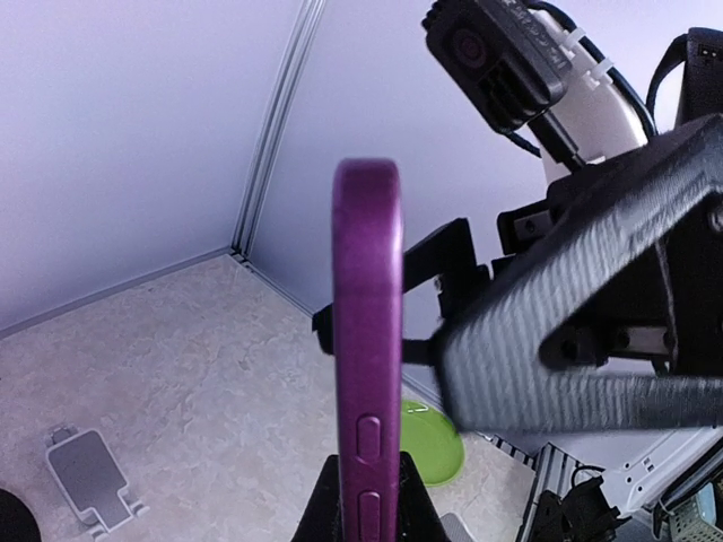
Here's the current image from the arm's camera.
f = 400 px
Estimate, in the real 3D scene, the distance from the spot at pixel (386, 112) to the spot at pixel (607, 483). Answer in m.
about 0.630 metres
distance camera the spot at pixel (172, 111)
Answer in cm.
about 51.7 centimetres
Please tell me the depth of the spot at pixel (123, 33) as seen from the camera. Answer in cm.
about 37.6 centimetres
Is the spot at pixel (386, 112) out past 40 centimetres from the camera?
yep
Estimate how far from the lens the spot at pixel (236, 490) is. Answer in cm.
about 39.1 centimetres
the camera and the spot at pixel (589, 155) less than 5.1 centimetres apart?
nope
